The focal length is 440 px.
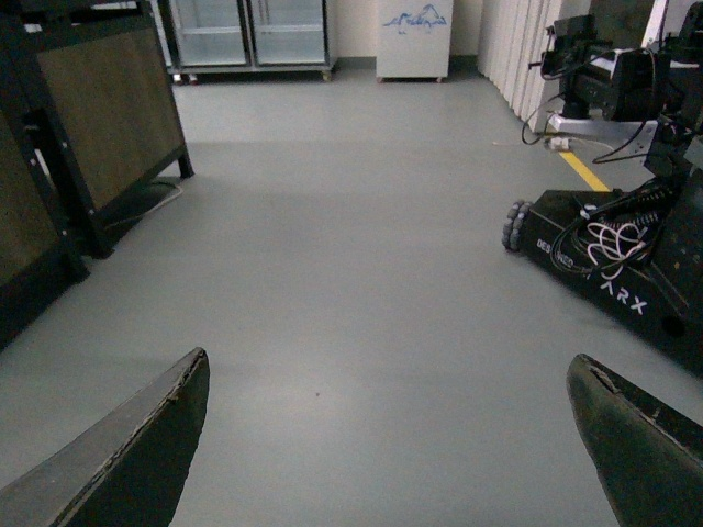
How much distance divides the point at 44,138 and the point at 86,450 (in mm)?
1348

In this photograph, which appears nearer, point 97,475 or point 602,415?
point 97,475

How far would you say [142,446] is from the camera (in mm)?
72

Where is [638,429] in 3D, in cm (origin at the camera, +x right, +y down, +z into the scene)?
(5.1, 2.9, 7.7)

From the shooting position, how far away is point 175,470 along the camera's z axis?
8.3cm

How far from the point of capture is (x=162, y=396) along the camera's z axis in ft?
0.262

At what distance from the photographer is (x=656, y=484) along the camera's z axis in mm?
74

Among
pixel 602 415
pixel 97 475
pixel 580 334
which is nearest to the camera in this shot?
pixel 97 475

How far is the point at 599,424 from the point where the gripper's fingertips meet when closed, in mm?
45

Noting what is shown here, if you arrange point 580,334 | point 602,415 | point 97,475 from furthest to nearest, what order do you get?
1. point 580,334
2. point 602,415
3. point 97,475

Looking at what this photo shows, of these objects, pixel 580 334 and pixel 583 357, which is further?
pixel 580 334

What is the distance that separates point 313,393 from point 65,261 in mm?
838

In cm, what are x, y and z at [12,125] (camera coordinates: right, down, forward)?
(-79.5, -33.6, 101.6)

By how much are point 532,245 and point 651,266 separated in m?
0.309

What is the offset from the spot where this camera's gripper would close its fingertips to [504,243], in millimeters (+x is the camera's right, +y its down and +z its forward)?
(414, -93, 1104)

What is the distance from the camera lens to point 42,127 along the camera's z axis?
3.638ft

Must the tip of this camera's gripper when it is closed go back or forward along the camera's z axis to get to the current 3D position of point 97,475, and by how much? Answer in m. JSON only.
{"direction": "back", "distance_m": 0.037}

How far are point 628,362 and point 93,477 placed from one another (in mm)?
1030

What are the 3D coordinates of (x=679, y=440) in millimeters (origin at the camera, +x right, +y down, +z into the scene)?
(53, 28, 70)

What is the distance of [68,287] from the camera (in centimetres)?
115.1

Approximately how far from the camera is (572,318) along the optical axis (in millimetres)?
999

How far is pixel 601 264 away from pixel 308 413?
2.203 ft

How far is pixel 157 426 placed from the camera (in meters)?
0.076

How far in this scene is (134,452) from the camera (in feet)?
0.229
